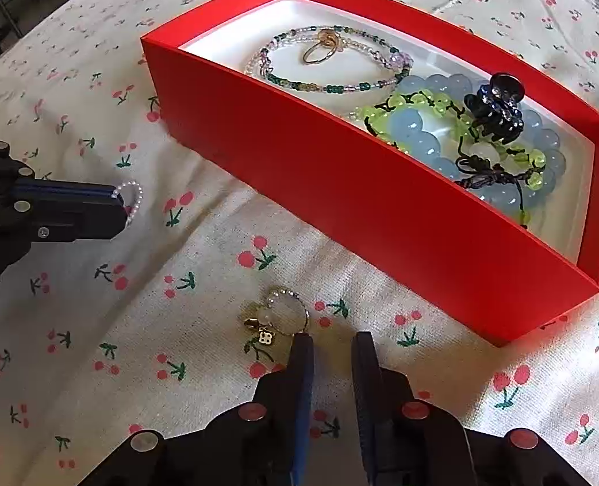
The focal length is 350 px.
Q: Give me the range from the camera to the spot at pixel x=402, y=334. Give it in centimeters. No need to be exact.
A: 12
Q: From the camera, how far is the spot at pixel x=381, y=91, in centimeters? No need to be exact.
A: 12
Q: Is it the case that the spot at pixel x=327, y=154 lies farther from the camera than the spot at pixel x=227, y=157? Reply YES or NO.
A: NO
